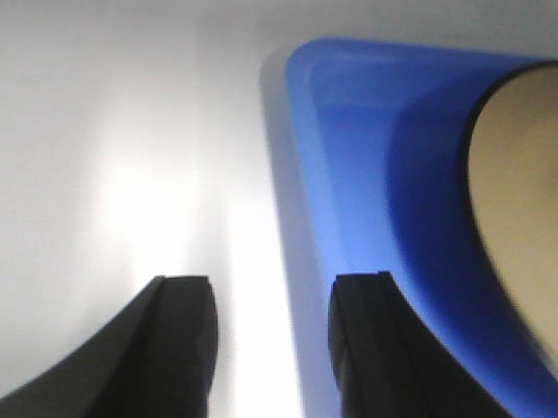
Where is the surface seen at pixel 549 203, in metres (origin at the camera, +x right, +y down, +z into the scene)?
(0.132, -0.003, 0.253)

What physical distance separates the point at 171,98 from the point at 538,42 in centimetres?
29.0

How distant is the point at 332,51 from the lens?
0.281m

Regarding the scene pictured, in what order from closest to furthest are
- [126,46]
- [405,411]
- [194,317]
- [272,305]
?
[405,411], [194,317], [272,305], [126,46]

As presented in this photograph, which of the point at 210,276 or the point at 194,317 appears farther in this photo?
the point at 210,276

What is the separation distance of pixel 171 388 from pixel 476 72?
28.8 cm

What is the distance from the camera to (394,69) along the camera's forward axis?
290 millimetres

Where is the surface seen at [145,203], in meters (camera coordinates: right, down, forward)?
(-0.067, -0.003, 0.256)

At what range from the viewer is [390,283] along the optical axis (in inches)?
3.94

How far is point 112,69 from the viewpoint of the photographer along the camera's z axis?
0.956 feet

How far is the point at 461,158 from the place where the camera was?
23.4 cm

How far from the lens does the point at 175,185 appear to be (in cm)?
26.2

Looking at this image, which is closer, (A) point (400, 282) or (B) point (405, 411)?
(B) point (405, 411)

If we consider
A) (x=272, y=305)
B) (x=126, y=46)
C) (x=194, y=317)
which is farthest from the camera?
(x=126, y=46)

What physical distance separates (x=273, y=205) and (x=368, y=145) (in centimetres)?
7.3

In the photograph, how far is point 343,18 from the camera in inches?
14.03

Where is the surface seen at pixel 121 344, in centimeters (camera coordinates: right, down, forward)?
(-2.4, 2.1, 8.0)

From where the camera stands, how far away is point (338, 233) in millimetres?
227

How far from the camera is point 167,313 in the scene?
9.4 cm

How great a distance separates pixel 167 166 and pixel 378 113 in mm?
126

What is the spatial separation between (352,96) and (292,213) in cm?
8.7

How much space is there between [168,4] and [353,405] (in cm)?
31.4

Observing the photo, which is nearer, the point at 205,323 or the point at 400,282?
the point at 205,323
